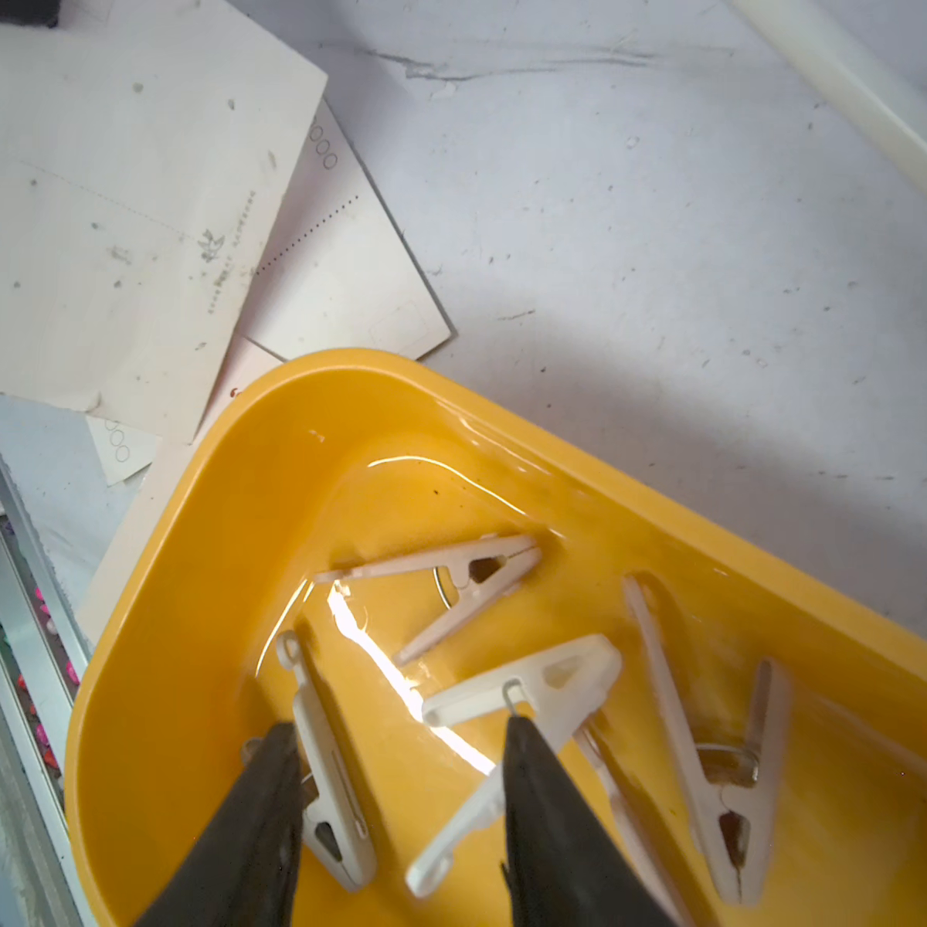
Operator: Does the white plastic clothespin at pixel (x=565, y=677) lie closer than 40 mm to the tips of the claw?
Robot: No
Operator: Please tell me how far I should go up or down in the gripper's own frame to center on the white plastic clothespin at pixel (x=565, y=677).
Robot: Down: 35 mm
